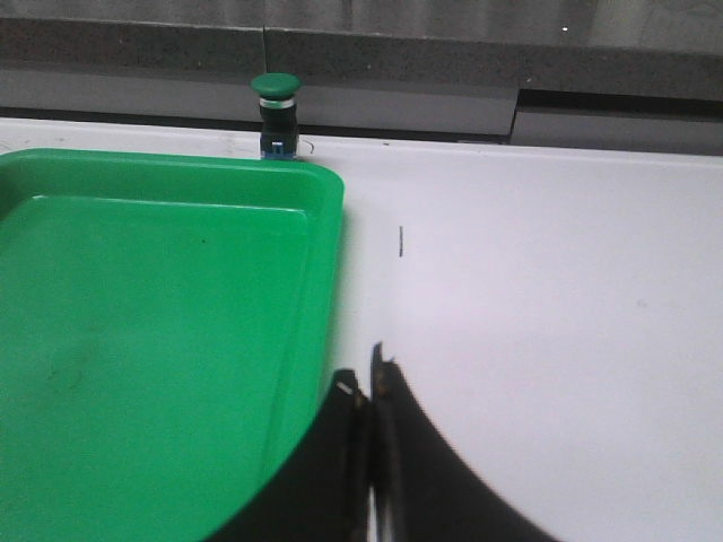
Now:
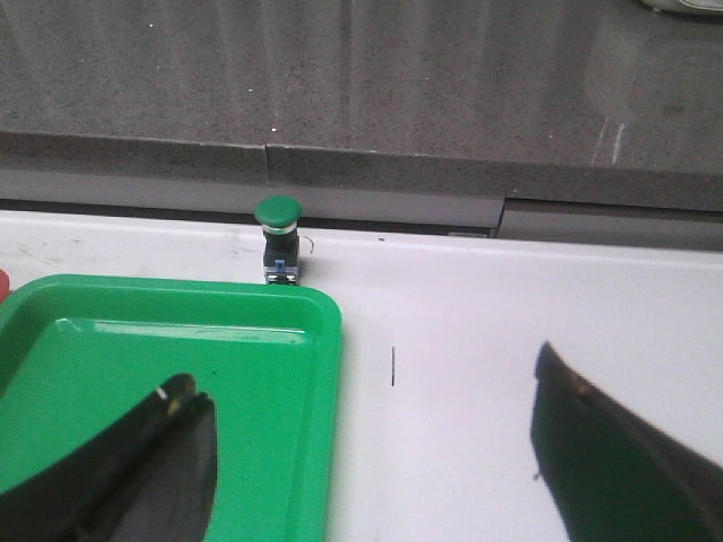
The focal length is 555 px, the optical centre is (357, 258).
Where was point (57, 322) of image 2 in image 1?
[32, 199]
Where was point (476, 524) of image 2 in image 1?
[496, 373]
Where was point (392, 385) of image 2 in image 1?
[400, 256]
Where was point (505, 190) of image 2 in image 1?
[519, 79]
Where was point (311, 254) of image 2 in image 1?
[311, 154]
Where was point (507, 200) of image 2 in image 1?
[521, 95]
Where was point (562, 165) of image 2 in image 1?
[579, 47]
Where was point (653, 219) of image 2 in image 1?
[675, 118]
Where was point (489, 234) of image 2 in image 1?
[501, 142]
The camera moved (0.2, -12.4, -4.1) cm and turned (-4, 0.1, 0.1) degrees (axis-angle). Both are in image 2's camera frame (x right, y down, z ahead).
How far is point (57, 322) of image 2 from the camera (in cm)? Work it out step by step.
Same point in image 1: (32, 199)
Lens distortion: small
Corrected for the turn = (32, 199) rotated by (4, -0.1, -0.1) degrees = (27, 160)
Disparity in y = 160 - 322 = -162 px
Pixels from centre = 160 - 258 = -98 px
Depth = (focal length × move down - pixels from centre × move ahead) / disparity = (555 × (-12.4) - (-98) × (-4.1)) / (-162) = (-6882 - 401.8) / (-162) = -7283.8 / (-162) = 45.0 cm
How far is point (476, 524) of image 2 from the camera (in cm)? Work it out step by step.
Same point in image 1: (496, 373)
Lens distortion: small
Corrected for the turn = (496, 373) rotated by (4, -0.1, -0.1) degrees = (493, 333)
Disparity in y = 333 - 524 = -191 px
Pixels from centre = 333 - 258 = 75 px
Depth = (focal length × move down - pixels from centre × move ahead) / disparity = (555 × (-12.4) - 75 × (-4.1)) / (-191) = (-6882 - (-307.5)) / (-191) = -6574.5 / (-191) = 34.4 cm
